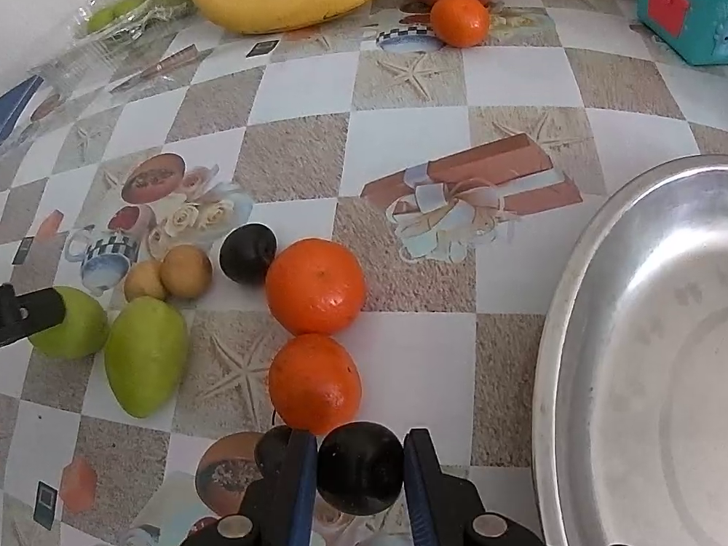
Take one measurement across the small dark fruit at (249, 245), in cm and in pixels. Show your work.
Actual span ~ 2.8 cm
Endpoints: (235, 281), (259, 224)
Apparent span = sqrt((259 - 235)**2 + (281 - 224)**2) = 62 px
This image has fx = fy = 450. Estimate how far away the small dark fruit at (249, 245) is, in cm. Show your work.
Distance = focal length * actual span / apparent span = 450 * 2.8 / 62 = 20.3 cm
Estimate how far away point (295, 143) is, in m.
0.23
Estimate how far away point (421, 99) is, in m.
0.23
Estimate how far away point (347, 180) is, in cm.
21.6
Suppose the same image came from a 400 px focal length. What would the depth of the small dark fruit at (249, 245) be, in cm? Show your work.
Distance = focal length * actual span / apparent span = 400 * 2.8 / 62 = 18.1 cm
